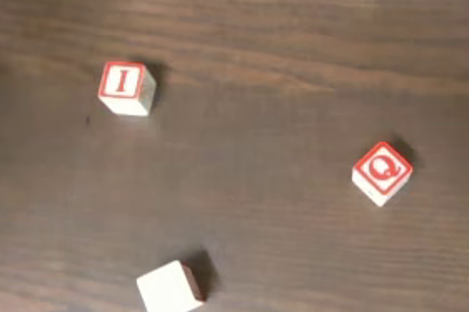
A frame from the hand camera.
Q: How wide is the block at (383,169), for grasping purposes?
A: about 3.6 cm
Q: Please report the distance between the lens and the block at (383,169).
A: about 37.3 cm
